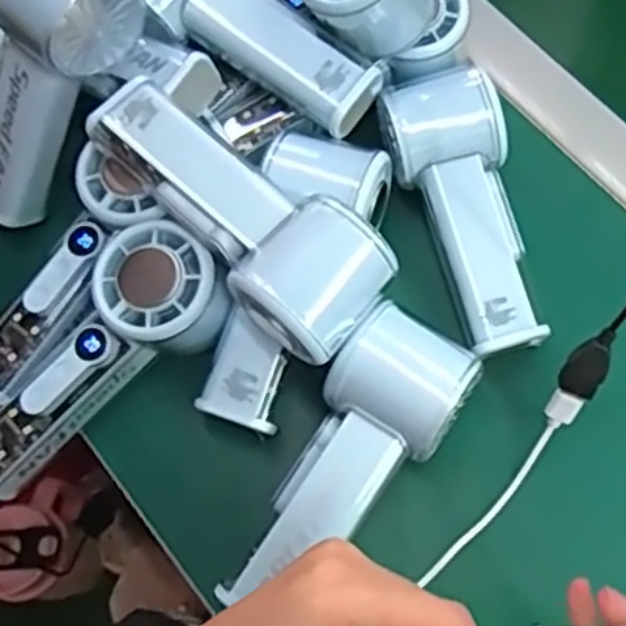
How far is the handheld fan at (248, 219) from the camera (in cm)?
39.1
